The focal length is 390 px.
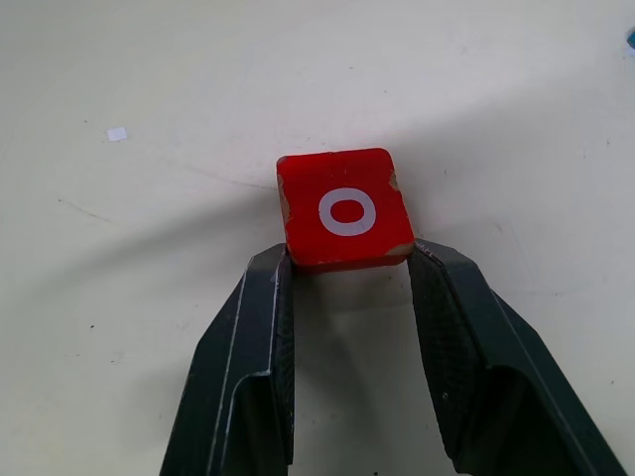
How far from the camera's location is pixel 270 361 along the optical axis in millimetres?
61

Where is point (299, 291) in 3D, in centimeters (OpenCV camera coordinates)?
(-0.4, 1.4, 10.6)

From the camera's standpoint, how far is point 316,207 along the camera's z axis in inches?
3.80

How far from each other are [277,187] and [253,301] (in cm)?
5.4

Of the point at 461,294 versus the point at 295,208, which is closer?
the point at 461,294

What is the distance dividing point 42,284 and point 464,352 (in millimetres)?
106

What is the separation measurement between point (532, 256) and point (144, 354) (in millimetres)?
108

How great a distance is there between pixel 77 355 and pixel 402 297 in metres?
0.085

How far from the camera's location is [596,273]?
0.109m

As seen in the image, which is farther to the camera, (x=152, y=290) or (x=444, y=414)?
(x=152, y=290)

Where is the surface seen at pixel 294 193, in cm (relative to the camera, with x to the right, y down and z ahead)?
(-0.5, -1.1, 9.9)

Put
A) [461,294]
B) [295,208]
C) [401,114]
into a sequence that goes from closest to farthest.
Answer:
[461,294] → [295,208] → [401,114]

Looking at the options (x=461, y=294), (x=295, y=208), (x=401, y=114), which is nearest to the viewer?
(x=461, y=294)

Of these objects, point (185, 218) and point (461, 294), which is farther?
point (185, 218)

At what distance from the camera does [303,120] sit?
0.129 metres

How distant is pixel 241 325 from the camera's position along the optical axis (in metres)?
0.067

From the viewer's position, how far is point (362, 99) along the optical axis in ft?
0.436

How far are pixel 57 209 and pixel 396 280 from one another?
0.100 metres

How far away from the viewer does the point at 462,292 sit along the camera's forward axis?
2.75 inches

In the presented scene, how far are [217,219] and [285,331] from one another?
0.053 meters

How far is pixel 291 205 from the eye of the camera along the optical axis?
97 mm

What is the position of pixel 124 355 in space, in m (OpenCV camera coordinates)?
(-0.047, 0.030, 0.098)

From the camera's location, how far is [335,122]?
12.9cm
